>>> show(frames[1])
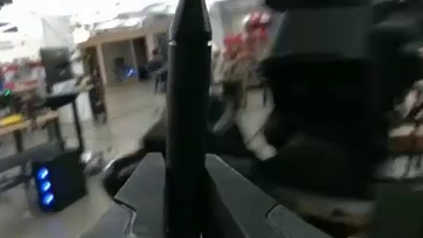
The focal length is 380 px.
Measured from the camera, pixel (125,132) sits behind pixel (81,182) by 1.60 metres.
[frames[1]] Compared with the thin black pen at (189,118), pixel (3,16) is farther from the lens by 4.63 metres.
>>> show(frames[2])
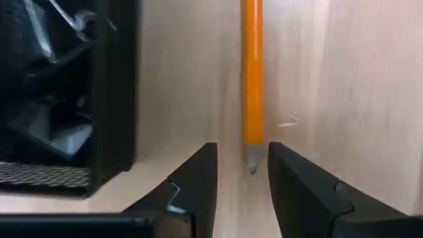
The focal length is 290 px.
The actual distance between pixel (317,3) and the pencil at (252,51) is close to 0.03 metres.
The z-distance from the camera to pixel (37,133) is 0.11 metres.
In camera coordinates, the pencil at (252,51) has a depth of 0.11 metres.
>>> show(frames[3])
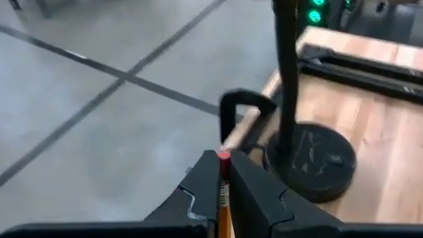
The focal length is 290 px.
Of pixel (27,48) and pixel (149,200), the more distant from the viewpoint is pixel (27,48).
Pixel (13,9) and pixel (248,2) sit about 2.62 metres from each other.
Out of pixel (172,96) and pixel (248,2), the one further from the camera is pixel (248,2).
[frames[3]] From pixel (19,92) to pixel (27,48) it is 0.69 metres.
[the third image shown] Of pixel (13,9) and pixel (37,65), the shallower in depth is pixel (37,65).
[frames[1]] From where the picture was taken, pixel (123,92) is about 5.69 metres away.
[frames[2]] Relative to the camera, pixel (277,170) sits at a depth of 0.09 metres.
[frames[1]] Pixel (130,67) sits 5.62 metres from the camera.
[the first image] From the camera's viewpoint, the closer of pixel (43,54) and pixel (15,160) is pixel (15,160).
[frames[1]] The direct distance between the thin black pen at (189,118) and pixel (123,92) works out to 5.78 metres.
